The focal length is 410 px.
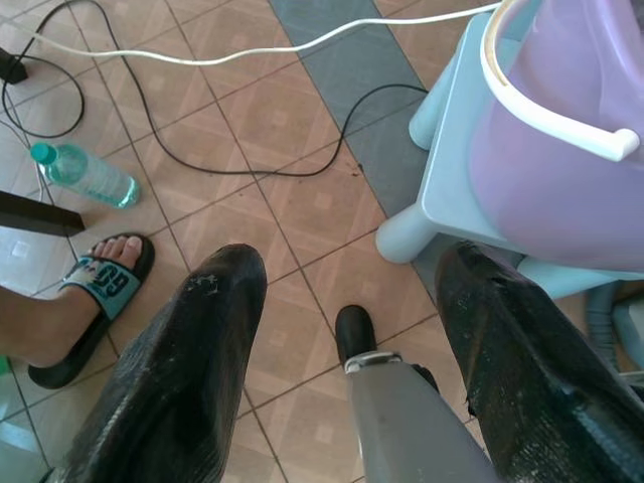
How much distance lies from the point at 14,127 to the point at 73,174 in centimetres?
35.0

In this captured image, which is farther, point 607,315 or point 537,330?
point 607,315

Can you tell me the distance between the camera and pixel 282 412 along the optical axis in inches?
29.12

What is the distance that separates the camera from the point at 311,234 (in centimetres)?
79.2

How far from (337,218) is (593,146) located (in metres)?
0.59

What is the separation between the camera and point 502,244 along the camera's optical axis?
464 millimetres

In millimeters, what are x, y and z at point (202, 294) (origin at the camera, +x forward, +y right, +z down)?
(70, -21, 9)

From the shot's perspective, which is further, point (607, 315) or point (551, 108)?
point (607, 315)

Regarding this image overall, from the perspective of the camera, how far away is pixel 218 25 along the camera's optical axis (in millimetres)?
860

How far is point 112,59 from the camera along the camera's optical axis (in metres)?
0.86

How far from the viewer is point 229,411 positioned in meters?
0.07

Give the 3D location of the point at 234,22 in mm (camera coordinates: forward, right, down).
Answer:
(859, -188, -463)

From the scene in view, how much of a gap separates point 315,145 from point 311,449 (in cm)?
57.0

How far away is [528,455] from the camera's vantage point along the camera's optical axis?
0.06 meters

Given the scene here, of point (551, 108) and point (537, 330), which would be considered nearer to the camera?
point (537, 330)

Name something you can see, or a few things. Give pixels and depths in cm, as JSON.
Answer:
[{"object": "pale blue stool", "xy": [459, 191], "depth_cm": 48.2}]

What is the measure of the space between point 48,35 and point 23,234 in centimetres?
43.3

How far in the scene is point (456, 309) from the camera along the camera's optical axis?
0.294 feet
